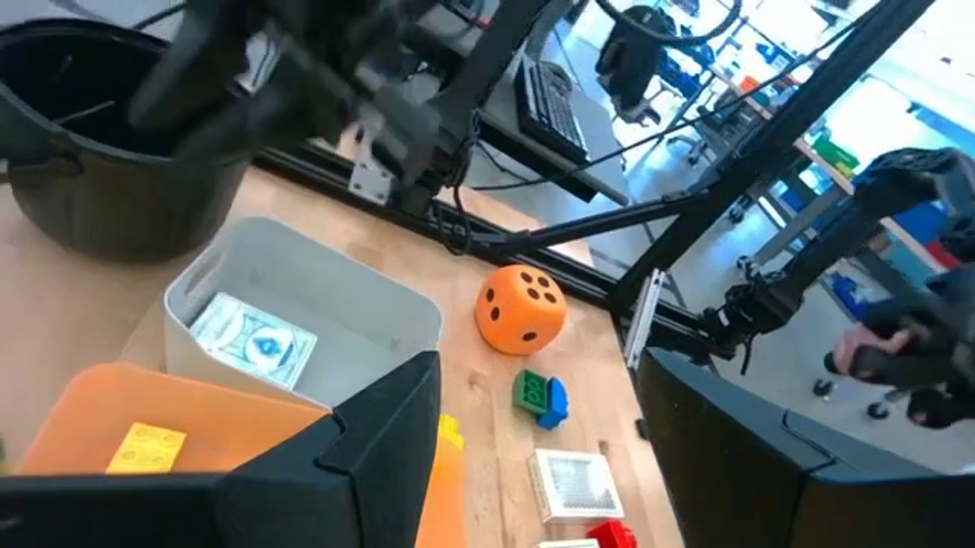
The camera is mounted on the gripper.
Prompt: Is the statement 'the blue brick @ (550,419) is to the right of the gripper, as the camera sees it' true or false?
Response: true

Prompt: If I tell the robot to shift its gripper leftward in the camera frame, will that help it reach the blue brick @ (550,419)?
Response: no

